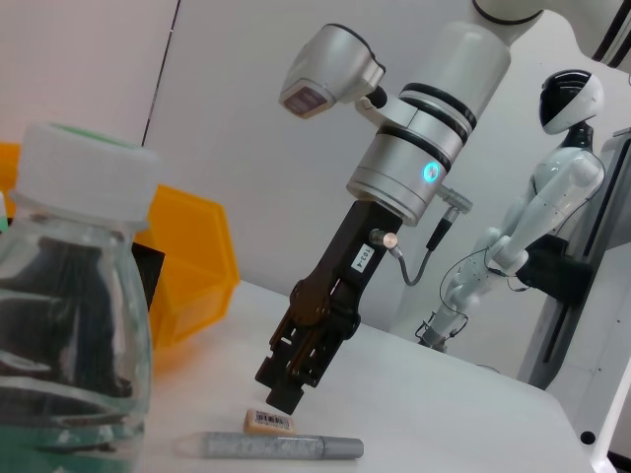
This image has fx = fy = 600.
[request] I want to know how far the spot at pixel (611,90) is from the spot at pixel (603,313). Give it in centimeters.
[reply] 96.4cm
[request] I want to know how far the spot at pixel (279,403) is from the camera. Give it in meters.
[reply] 0.406m
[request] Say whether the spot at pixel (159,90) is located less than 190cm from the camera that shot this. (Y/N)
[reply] Y
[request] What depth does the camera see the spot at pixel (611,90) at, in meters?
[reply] 2.336m
